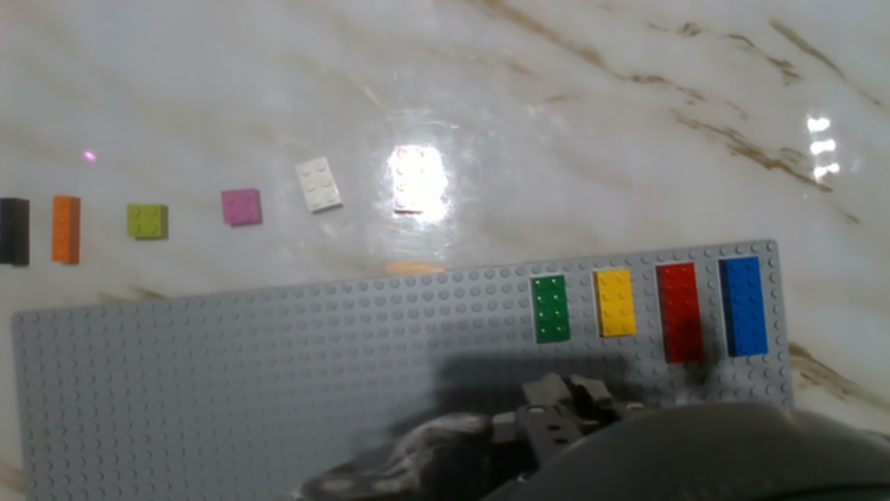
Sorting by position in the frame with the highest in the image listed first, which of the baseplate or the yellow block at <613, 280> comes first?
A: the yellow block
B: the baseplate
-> A
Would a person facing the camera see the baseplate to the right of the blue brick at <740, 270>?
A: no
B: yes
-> B
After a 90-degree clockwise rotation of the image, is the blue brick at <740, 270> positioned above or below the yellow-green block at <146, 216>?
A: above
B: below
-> B
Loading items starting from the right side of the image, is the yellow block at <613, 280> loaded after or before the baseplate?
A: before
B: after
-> A
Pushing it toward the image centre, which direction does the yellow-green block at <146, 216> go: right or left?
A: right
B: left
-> A
